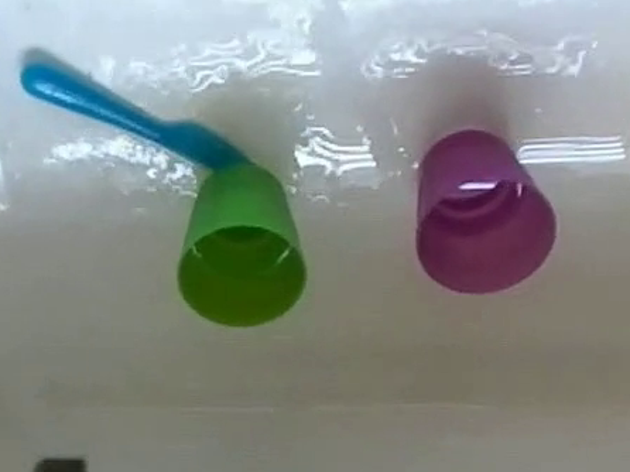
To slide the green cup at column 242, row 211 until it touches the purple cup at column 482, row 219, which way, right or left, must the green cup at column 242, row 211 be pushed as seen in the image?
Right.
For someone standing across from the camera and looking straight back at it, is the purple cup at column 482, row 219 to the left or right of the green cup at column 242, row 211?
Left.
